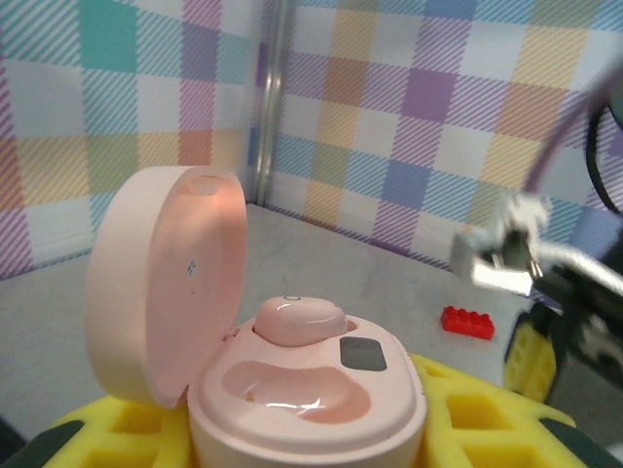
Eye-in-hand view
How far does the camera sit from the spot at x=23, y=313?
41.6 cm
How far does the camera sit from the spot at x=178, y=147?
68.9 cm
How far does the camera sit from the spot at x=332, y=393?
6.1 cm
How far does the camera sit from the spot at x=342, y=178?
85.2 cm
